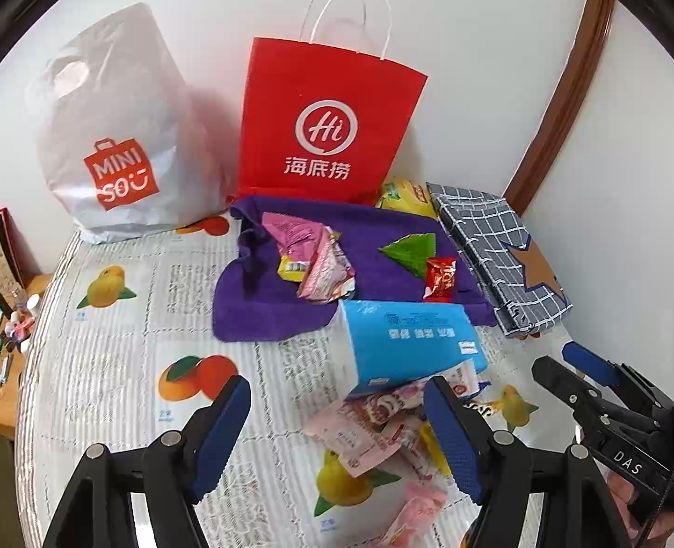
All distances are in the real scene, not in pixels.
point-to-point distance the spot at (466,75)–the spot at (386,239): 0.395 m.
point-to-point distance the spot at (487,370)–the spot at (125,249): 0.525 m.
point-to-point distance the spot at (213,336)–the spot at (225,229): 0.182 m.
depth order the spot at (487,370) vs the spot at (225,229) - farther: The spot at (225,229).
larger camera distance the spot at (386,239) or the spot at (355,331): The spot at (386,239).
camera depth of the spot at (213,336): 0.274 m.
